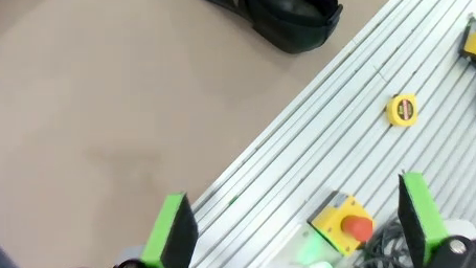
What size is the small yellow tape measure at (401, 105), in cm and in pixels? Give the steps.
True size ≈ 5.9 cm
Opposite edges: (401, 93), (401, 126)
Size in the image = 126 - 93 = 33 px
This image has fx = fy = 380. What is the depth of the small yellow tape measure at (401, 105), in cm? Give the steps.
Distance from the camera = focal length · true size / size in the image = 380 · 5.9 / 33 = 67.9 cm
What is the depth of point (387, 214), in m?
0.657
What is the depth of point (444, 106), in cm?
73.9
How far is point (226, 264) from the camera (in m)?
0.541
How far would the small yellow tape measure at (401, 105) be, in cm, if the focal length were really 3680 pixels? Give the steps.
Distance from the camera = focal length · true size / size in the image = 3680 · 5.9 / 33 = 657.9 cm
